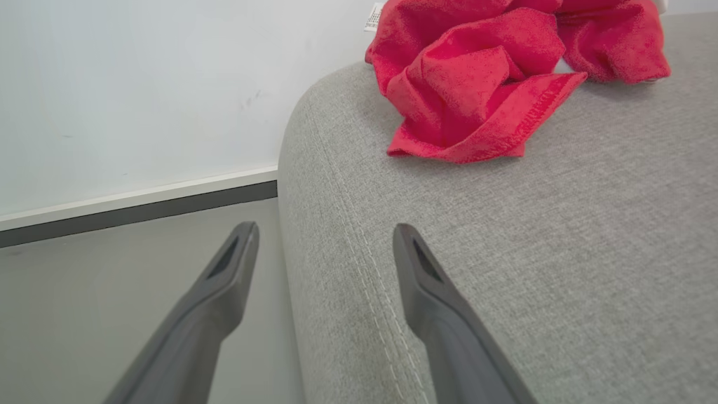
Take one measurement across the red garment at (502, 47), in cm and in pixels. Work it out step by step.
Physical size ≈ 14.8 cm
Opposite edges: (369, 47), (662, 47)
Size in the image = 662 − 369 = 293 px
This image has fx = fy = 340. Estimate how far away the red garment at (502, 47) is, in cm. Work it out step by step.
Distance = focal length × physical size ÷ size in the image = 340 × 14.8 ÷ 293 = 17.2 cm
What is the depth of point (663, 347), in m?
0.098
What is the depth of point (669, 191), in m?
0.132
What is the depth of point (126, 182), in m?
0.599
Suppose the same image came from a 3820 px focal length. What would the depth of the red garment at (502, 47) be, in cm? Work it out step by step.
Distance = focal length × physical size ÷ size in the image = 3820 × 14.8 ÷ 293 = 193.0 cm
